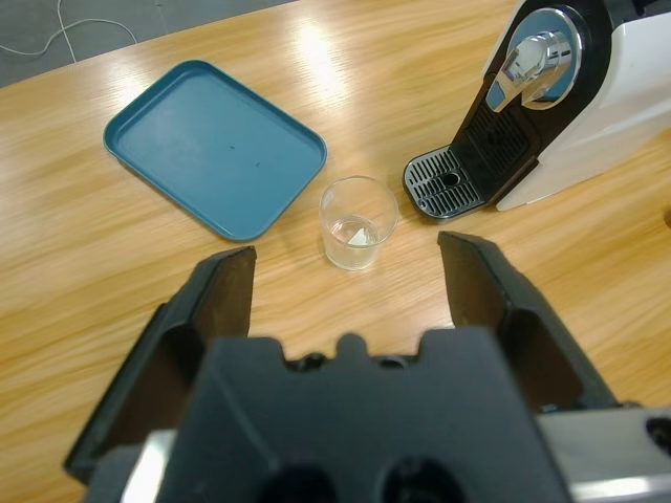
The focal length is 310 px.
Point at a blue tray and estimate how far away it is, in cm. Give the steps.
Position in the image: (199, 135)
Endpoints: (174, 201), (253, 92)
Size in the image = √((253 - 174)² + (201 - 92)²) = 135 px
Real size ≈ 17.3 cm
Depth = focal length · real size / size in the image = 310 · 17.3 / 135 = 39.7 cm
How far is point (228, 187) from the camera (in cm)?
36.7
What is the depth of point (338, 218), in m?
0.357
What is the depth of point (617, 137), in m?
0.282
